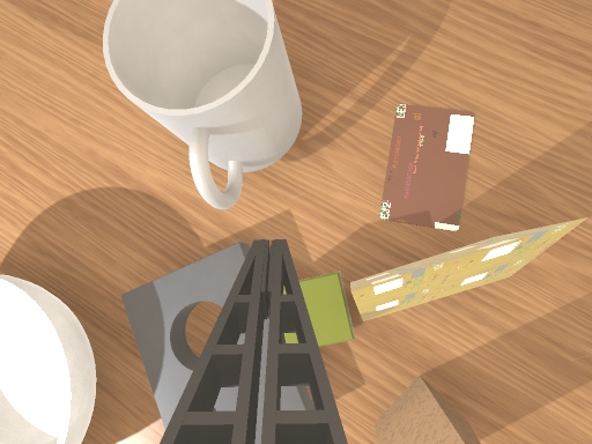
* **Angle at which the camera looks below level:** 79°
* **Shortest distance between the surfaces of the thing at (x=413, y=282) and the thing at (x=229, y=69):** 87 millimetres
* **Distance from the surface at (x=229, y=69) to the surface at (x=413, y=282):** 214 millimetres
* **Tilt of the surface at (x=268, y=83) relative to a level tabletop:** 90°
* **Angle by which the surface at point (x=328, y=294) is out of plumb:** 90°
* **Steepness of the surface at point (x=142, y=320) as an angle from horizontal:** 0°
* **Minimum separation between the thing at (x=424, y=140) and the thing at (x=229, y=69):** 68 millimetres
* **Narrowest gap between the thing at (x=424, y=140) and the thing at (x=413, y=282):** 12 millimetres
